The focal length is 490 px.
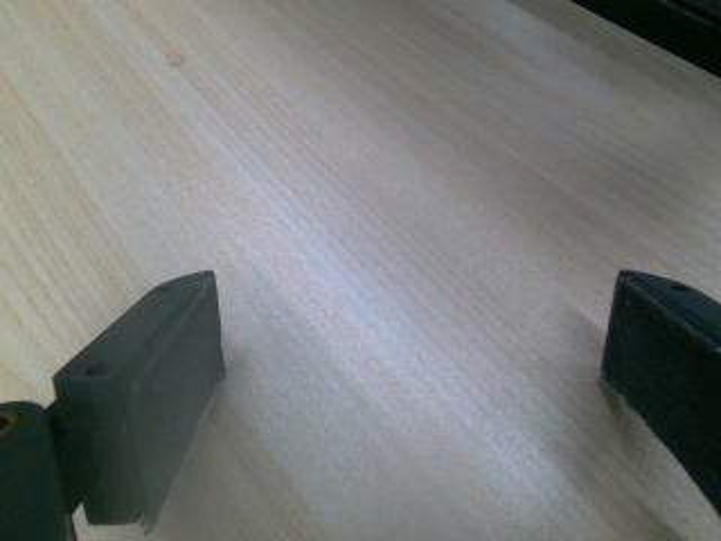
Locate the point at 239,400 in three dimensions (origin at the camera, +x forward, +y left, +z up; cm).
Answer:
(10.0, 2.5, -2.6)

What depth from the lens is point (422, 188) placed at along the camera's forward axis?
12.4cm

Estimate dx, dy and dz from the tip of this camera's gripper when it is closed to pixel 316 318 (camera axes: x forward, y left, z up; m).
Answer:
(-0.004, 0.020, -0.004)

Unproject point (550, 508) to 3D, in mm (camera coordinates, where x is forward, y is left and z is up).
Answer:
(89, -35, -44)

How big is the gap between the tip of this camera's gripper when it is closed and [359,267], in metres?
0.013

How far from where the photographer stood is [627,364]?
3.26 inches

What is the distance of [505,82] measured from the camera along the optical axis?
14.2 centimetres

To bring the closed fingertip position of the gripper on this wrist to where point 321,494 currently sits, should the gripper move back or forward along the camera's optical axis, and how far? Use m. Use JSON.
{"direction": "back", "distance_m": 0.021}

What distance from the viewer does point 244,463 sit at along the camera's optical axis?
9.4 cm

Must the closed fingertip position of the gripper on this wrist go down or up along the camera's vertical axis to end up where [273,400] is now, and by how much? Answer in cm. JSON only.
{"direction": "down", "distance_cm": 2.0}

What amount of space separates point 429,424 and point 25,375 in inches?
3.34

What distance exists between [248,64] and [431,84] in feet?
0.183

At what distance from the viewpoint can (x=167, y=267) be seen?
11.6 cm

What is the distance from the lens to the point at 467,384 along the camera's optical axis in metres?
0.100

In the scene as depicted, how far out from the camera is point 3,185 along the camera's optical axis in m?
0.129

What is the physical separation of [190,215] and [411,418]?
0.072 metres

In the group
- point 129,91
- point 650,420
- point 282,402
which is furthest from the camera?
point 129,91

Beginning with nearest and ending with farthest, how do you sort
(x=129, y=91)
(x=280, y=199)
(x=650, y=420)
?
(x=650, y=420)
(x=280, y=199)
(x=129, y=91)

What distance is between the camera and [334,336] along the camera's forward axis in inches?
4.17

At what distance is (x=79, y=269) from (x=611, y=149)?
13.7cm

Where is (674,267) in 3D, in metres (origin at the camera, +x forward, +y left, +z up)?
(0.111, -0.073, 0.001)

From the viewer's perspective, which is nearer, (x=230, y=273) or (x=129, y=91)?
(x=230, y=273)

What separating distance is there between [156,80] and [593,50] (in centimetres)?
13.3

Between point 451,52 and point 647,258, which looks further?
point 451,52

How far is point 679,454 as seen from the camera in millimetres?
73

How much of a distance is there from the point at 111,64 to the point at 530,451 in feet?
0.518

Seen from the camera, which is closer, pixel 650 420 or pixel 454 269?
pixel 650 420
